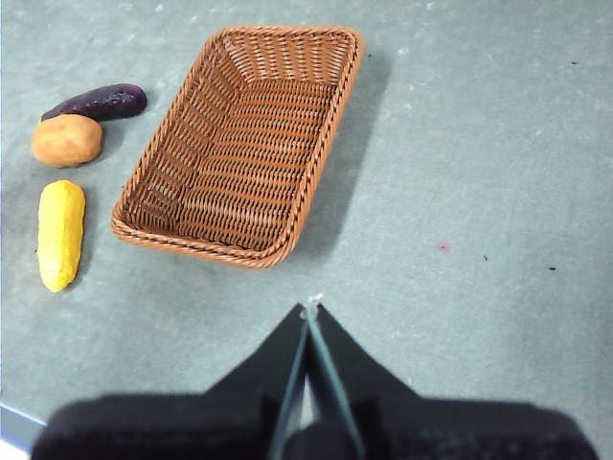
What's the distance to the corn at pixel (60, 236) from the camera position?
45.6 cm

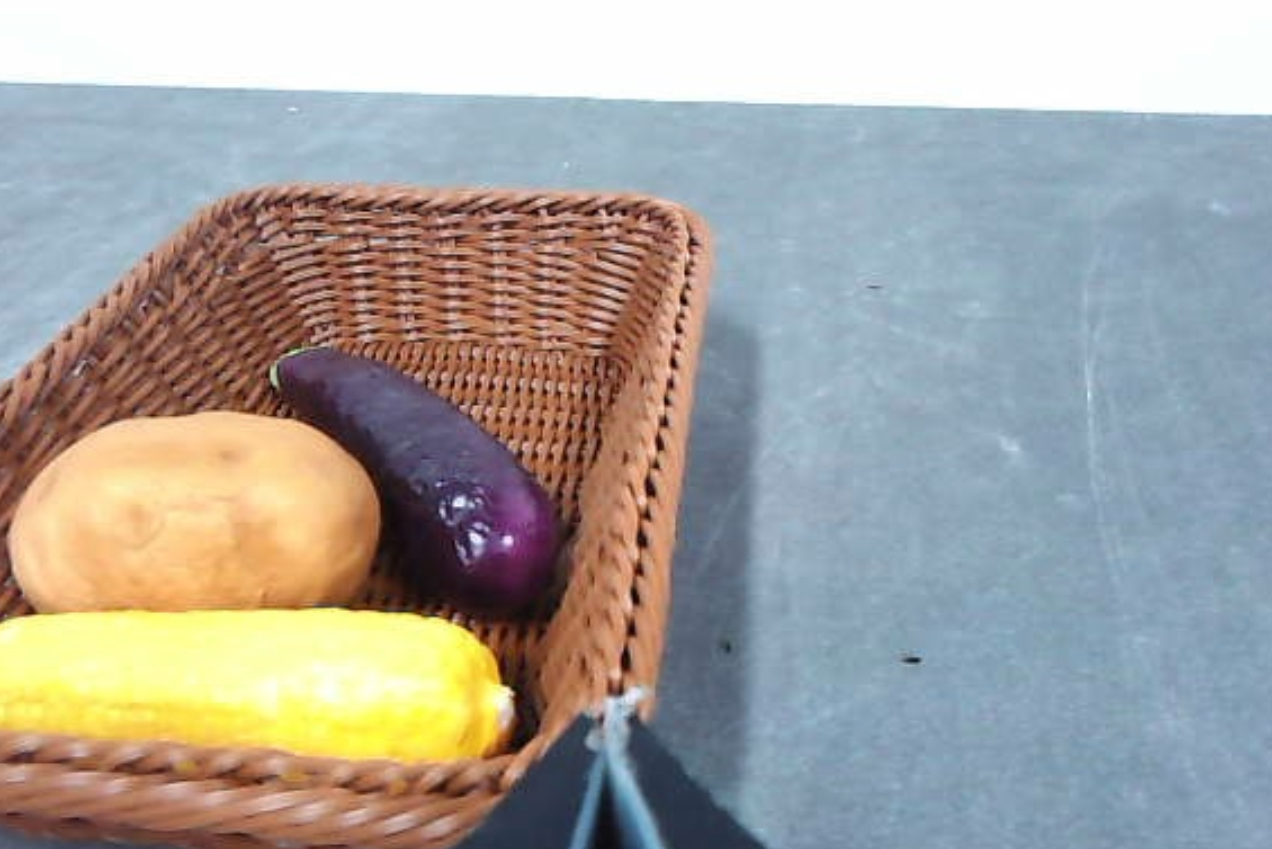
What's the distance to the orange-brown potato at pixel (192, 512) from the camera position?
23.6 cm

